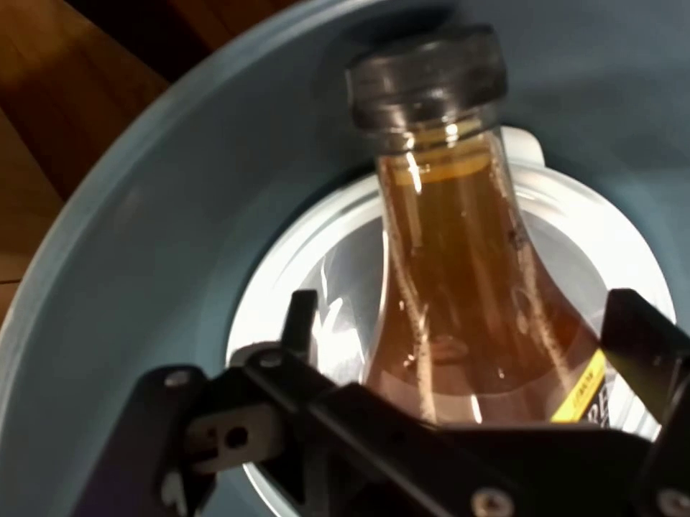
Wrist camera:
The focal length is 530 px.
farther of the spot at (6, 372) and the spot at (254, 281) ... spot at (254, 281)
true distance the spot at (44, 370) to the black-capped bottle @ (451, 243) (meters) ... 0.113
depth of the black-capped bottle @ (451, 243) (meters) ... 0.144
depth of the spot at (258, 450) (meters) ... 0.117
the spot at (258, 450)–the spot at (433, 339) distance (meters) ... 0.058
